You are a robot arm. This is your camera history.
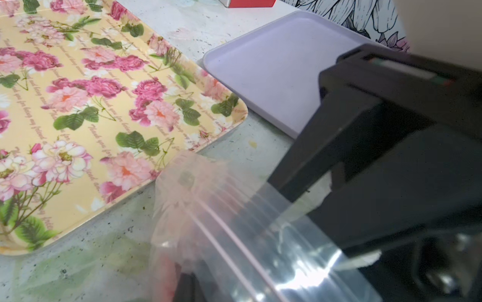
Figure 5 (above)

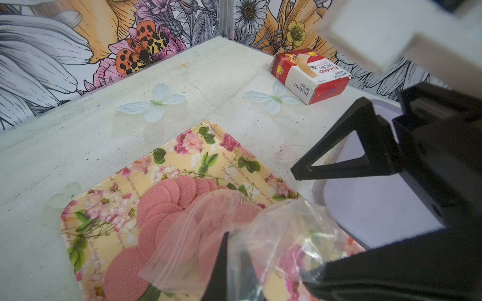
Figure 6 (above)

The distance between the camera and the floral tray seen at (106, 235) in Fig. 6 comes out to 182mm.
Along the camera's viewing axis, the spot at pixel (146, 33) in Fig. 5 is 297mm out.
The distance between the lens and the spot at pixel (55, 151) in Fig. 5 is 171mm.
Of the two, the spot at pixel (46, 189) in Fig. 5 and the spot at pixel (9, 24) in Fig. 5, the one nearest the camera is the spot at pixel (46, 189) in Fig. 5.
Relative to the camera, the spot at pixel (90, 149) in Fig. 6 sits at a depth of 247mm.
